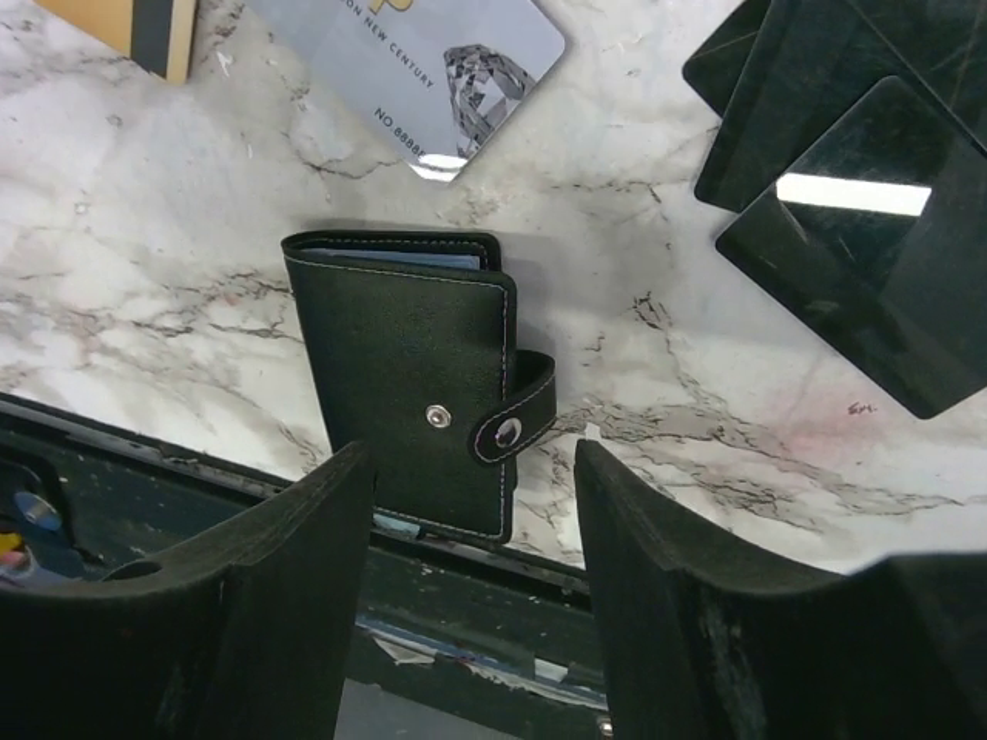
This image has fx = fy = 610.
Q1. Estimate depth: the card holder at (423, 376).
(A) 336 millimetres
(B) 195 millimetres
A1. B

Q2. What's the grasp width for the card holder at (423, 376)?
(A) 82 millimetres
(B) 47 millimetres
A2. A

